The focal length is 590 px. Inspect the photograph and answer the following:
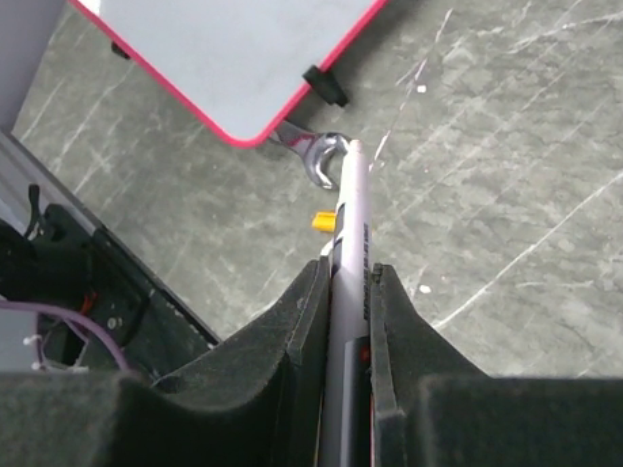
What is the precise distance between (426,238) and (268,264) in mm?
144

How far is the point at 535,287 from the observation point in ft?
1.156

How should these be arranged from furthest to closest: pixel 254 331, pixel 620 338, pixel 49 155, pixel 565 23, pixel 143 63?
pixel 49 155 → pixel 143 63 → pixel 565 23 → pixel 620 338 → pixel 254 331

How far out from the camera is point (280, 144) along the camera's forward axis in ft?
1.612

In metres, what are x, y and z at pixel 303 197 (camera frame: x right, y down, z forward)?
(-0.005, -0.029, 0.471)

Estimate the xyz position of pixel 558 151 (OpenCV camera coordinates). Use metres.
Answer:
(0.154, -0.051, 0.351)

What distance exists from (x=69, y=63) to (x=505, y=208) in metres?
0.554

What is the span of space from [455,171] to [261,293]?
0.190 meters

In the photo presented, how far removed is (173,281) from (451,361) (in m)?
0.491

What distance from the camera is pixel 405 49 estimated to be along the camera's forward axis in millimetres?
427

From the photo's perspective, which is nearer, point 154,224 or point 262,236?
point 262,236

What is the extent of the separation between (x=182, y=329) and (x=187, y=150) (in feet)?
0.537

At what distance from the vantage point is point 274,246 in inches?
19.01

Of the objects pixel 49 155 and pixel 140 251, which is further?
pixel 49 155

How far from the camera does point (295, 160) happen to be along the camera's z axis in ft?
1.572

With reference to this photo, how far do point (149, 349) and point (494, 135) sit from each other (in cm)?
36.3

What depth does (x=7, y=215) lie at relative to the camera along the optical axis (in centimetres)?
73.4

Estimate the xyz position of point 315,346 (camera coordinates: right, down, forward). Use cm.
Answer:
(0.1, 2.0, 10.6)

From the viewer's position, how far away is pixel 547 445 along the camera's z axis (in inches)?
1.20

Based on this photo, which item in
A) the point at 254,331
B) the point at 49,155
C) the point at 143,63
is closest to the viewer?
the point at 254,331

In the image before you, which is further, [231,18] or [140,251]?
[140,251]

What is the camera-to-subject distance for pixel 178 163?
0.566 metres

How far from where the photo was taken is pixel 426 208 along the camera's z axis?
40.4 centimetres
